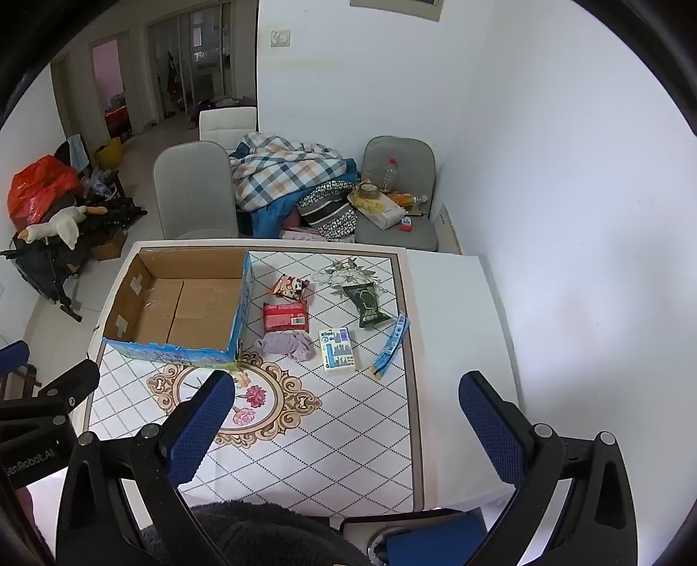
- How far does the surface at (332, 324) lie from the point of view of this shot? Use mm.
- approx. 620 mm
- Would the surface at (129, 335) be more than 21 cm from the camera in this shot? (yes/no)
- yes
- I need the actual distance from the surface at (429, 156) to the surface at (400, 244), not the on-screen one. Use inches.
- approx. 20.4 in
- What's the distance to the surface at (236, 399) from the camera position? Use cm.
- approx. 49.4 cm
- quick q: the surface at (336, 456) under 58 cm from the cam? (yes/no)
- yes
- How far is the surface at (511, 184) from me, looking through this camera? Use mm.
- approx. 678 mm
